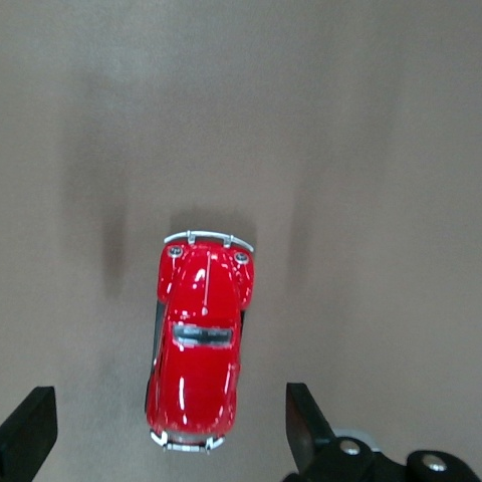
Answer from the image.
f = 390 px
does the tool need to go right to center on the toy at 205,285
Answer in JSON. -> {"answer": true}
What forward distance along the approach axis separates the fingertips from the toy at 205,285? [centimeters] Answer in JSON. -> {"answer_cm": 0.6}
